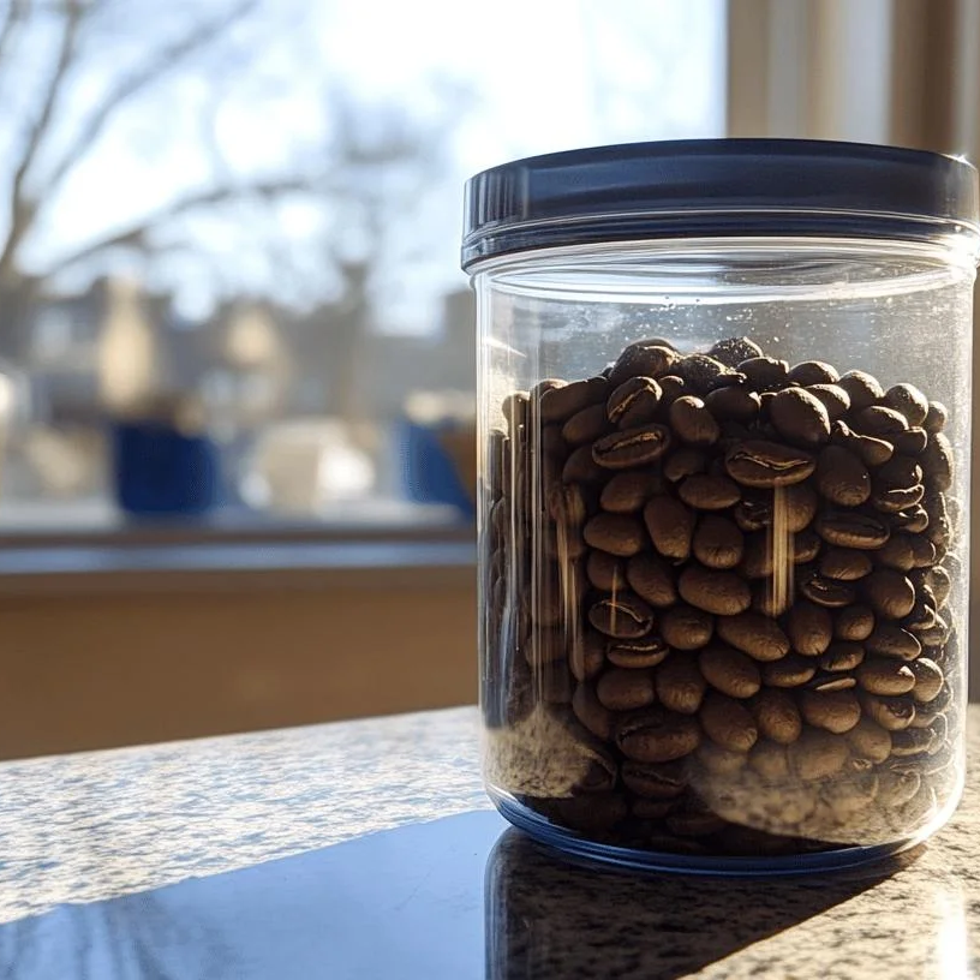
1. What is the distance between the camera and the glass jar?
40.3 cm
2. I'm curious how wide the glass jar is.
11.2 cm
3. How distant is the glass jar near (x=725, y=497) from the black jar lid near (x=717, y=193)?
6.8 cm
